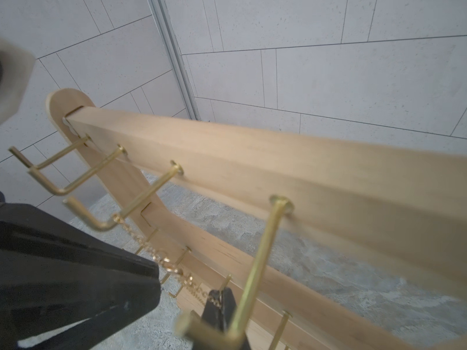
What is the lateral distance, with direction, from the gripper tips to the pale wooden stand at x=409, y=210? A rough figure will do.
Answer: 0.03 m to the right
